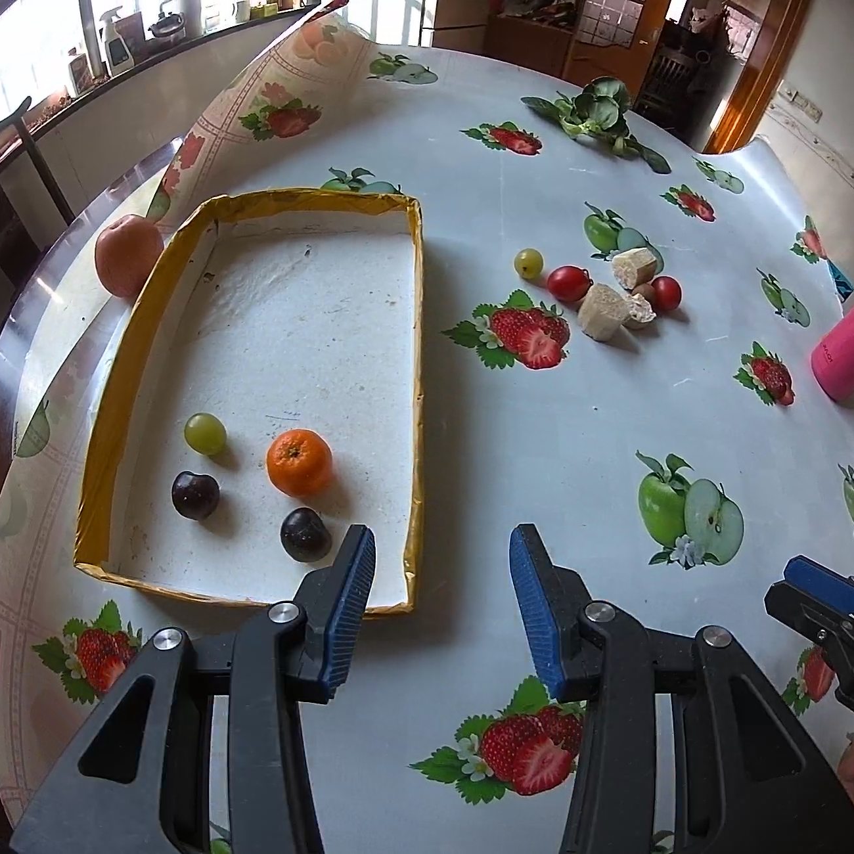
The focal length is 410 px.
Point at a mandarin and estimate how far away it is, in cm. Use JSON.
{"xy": [299, 461], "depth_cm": 19.4}
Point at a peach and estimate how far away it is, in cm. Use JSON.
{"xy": [127, 253], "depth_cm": 23.6}
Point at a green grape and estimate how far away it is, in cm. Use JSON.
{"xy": [527, 261], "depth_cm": 29.5}
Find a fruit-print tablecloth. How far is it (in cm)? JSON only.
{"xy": [592, 460], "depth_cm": 24.2}
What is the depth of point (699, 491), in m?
0.23
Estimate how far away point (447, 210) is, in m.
0.33
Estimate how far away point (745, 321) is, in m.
0.32
